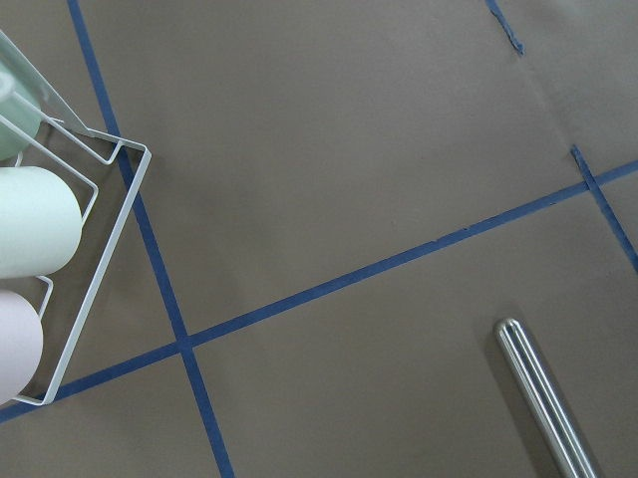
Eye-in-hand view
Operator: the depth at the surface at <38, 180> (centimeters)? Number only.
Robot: 29.2
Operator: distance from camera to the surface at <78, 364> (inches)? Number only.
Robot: 14.7
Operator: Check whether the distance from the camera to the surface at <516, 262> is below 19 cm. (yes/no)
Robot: No.
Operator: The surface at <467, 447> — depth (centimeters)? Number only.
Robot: 37.7
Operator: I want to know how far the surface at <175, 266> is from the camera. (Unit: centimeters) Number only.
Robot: 39.7
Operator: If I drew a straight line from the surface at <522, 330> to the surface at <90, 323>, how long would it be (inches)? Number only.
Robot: 14.3
